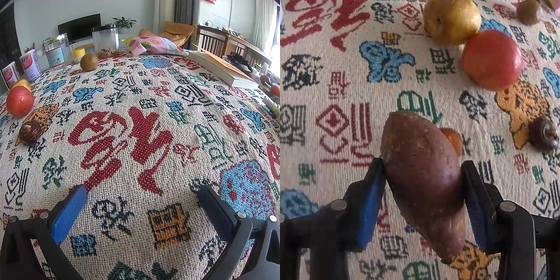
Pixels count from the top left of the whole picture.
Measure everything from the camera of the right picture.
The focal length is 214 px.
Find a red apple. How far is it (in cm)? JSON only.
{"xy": [492, 59], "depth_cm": 20.2}
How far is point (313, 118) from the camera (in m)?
0.181
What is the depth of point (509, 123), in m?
0.230
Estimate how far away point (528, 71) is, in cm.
27.9
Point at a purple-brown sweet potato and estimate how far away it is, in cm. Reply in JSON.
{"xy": [421, 175], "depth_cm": 9.4}
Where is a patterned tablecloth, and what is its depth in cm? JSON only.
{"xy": [342, 75], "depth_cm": 20.7}
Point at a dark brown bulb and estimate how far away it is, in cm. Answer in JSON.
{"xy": [544, 135], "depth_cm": 21.3}
